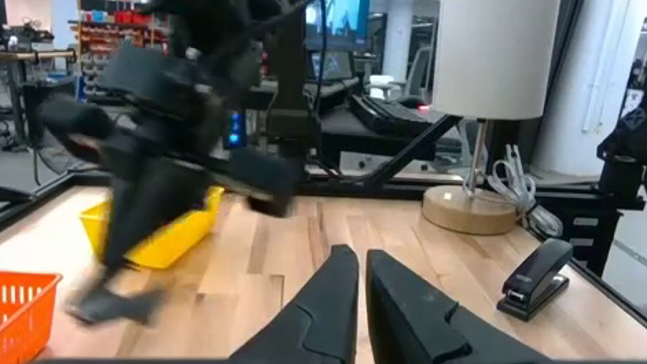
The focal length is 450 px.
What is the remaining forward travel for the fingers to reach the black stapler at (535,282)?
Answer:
The black stapler at (535,282) is 0.275 m ahead.
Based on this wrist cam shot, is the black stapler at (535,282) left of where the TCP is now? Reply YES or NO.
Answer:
NO
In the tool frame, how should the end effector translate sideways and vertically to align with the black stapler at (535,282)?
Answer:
Go 0.195 m to the right and 0.174 m down.
